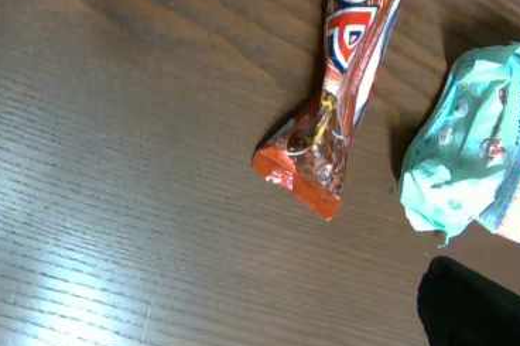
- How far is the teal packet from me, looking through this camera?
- Around 9.5 in.
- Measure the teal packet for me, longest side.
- Roughly 4.4 in.
